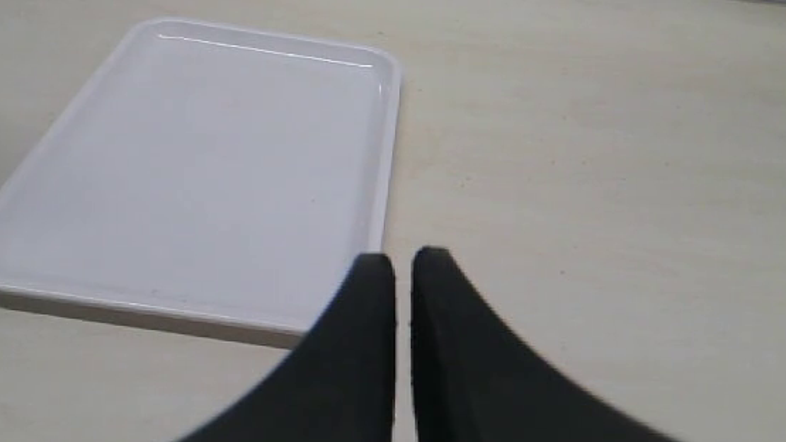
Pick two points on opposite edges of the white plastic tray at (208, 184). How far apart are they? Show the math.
True size: about 19.8 cm
Edges: (36, 148), (385, 198)
Size in the image = sqrt((385 - 36)^2 + (198 - 148)^2) = 353 px
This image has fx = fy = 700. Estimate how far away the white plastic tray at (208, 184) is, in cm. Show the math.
Distance = focal length * true size / size in the image = 700 * 19.8 / 353 = 39.3 cm
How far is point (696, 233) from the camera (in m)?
0.41
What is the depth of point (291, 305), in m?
0.34
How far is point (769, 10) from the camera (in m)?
0.68
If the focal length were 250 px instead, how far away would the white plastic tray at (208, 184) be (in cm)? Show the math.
Distance = focal length * true size / size in the image = 250 * 19.8 / 353 = 14.0 cm
